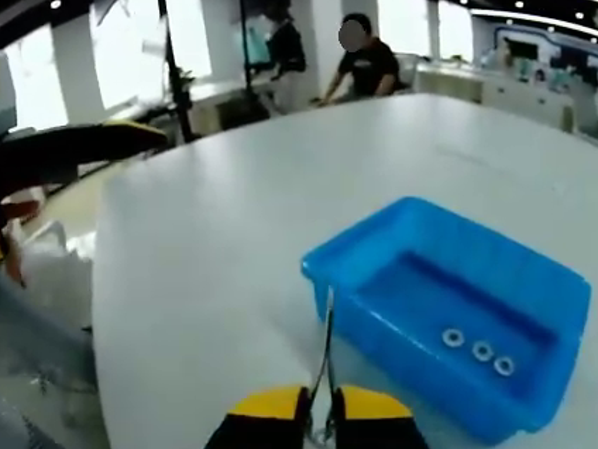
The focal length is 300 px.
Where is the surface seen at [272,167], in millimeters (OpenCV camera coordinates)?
(-43, -93, 479)

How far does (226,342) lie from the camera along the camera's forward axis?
0.20 meters

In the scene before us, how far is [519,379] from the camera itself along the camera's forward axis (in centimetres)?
13.4

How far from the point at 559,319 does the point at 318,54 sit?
4218 mm

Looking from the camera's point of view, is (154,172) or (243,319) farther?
(154,172)

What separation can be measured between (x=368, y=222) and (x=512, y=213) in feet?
0.72

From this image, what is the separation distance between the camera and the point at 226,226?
339 millimetres

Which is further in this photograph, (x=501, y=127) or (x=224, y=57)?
(x=224, y=57)

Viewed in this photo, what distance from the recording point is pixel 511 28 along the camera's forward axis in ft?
12.47

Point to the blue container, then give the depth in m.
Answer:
(498, 243), 0.180 m

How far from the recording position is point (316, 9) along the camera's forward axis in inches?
124.15

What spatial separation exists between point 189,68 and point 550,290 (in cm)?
425.2

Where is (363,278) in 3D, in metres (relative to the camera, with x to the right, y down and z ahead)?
(0.050, 0.043, 0.228)

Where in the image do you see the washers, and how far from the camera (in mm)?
(480, 352), 161 mm

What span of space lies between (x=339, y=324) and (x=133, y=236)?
0.30 meters

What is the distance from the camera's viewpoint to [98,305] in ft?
0.80

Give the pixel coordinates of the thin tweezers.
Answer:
[327,346]

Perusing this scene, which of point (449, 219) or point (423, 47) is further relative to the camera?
point (423, 47)

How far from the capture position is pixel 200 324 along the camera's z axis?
0.22m

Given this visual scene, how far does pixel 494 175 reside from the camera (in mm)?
386
